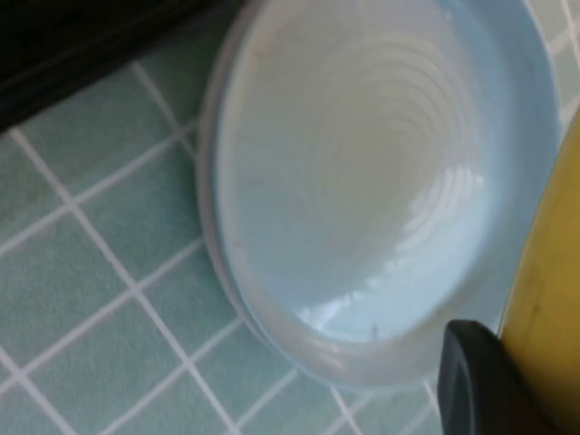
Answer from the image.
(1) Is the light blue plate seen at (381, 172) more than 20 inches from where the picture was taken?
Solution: nope
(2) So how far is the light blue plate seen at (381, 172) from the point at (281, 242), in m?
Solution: approx. 0.064 metres
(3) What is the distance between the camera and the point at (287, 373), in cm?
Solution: approx. 26.4 centimetres
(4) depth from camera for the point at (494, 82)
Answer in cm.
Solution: approx. 29.0 centimetres
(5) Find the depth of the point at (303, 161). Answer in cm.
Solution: approx. 24.3 centimetres
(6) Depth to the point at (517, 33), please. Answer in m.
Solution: approx. 0.276 metres
